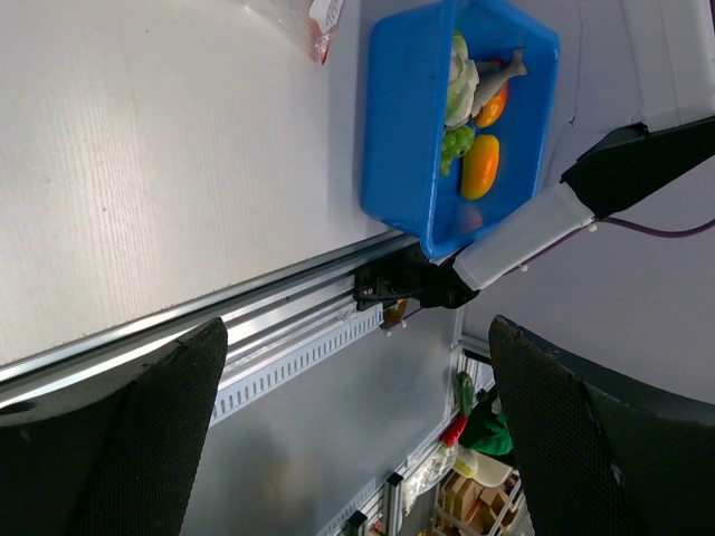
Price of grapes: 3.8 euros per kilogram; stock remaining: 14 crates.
**What's the along-axis gap between the gripper tips and the metal rail @ (268, 324)? Answer in a sentence.**
Moving straight along its axis, the tool tip reaches the level of the metal rail @ (268, 324) after 19.9 centimeters.

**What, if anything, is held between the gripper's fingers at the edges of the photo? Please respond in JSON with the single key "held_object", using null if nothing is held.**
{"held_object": null}

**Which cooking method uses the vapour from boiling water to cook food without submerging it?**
Steaming

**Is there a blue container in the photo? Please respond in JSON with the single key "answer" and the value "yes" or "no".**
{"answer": "yes"}

**Is the metal rail @ (268, 324) to the gripper's left or to its right? Answer in a sentence.**
The metal rail @ (268, 324) lies to the gripper's left.

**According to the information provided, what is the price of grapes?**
3.8 euros per kilogram

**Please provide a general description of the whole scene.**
The photo shows a pale work surface with a metal-railed edge, on which a blue bin holds items resembling produce and a fish. A white and black mechanical arm extends beside the bin, and two dark gripper fingers frame the lower part of the view. Beyond the edge of the surface, a grey area and a cluttered background with various colourful items and brown boxes are visible.

**gap between jaw tips and the point @ (402, 123)? Answer in a sentence.**
Right now, the point @ (402, 123) is 42.1 centimeters from the gripper tips.

